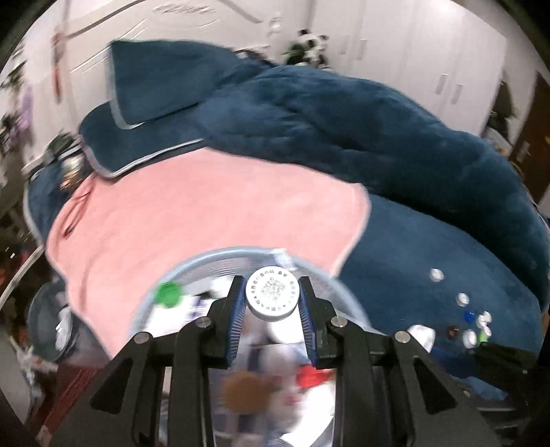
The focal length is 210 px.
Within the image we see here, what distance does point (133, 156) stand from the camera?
40.9 cm

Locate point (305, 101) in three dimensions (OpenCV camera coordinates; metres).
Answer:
(0.087, -0.362, 0.520)

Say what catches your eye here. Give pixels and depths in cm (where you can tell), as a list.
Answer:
- clear round container (193,266)
- white bottle cap (273,296): 11.6 cm
- pillow (154,82): 47.3 cm
- pink towel (213,213): 38.7 cm
- bunched dark blue duvet (361,120): 47.2 cm

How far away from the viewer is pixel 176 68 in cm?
50.6

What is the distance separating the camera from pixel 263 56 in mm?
899

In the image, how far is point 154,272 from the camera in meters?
0.282

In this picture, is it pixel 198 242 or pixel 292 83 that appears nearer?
pixel 198 242

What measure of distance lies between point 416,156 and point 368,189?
6.64 inches

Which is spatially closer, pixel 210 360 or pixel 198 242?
pixel 210 360

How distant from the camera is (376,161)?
49.1cm

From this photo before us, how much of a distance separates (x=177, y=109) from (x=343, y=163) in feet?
1.728

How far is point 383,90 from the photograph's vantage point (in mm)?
452

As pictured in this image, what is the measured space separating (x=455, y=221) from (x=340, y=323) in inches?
25.32

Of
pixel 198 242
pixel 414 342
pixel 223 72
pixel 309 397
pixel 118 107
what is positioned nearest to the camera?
pixel 414 342

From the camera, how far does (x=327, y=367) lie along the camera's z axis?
73mm

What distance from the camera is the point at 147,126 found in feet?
1.554

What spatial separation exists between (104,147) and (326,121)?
594 millimetres

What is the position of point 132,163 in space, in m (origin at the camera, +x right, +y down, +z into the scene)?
(-0.332, -0.153, 0.398)
